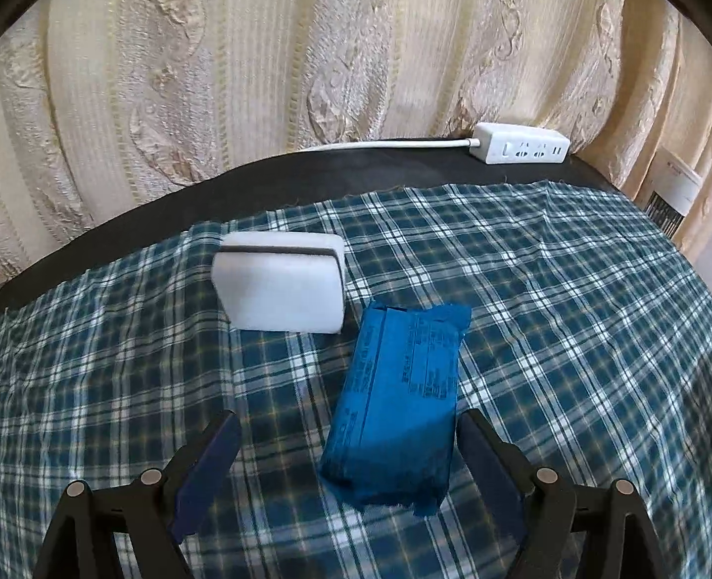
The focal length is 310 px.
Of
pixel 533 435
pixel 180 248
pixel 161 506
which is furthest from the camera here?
pixel 180 248

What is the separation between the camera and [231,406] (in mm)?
126

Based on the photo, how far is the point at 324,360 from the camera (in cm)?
14.6

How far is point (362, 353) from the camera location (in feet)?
0.416

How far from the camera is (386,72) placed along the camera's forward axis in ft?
0.802

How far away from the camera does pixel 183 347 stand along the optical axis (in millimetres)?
147

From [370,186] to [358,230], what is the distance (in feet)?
0.209

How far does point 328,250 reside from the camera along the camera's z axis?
0.133 meters

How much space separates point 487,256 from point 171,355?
8.27 inches

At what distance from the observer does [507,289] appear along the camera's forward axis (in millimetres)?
181

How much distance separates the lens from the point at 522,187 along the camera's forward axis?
278mm

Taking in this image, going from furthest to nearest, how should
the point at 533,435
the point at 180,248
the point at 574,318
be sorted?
the point at 180,248, the point at 574,318, the point at 533,435

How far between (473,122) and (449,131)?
1.40 inches

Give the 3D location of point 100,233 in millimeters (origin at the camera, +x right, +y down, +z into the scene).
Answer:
(-266, -70, 234)

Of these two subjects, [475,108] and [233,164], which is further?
[475,108]

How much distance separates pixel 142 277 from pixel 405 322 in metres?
0.192

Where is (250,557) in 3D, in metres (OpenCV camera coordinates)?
(-0.043, 0.105, 0.081)

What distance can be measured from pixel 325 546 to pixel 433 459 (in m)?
0.057

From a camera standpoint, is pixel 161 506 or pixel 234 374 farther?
pixel 234 374

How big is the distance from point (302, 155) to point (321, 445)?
0.267 metres

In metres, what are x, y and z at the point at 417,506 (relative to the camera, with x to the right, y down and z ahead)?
(0.023, 0.077, 0.088)

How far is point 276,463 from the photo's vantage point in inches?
4.40

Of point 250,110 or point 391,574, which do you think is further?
point 250,110
